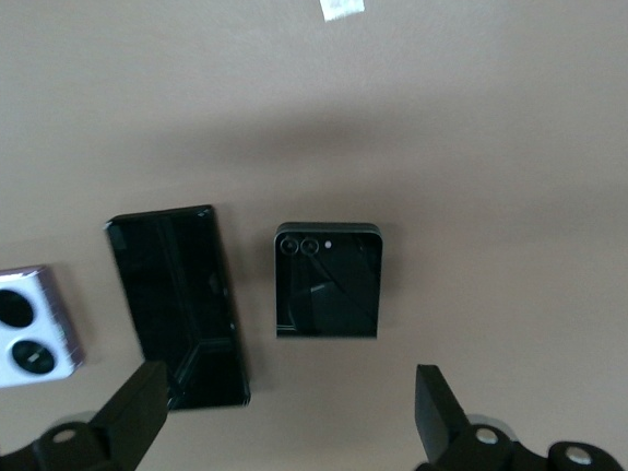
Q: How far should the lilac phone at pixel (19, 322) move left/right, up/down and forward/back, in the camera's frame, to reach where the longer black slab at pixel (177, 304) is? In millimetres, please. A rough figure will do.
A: right 109 / up 13 / forward 3
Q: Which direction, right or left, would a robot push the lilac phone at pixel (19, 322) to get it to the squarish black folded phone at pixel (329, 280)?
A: right
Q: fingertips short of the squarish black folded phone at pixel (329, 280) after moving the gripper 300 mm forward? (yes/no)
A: No
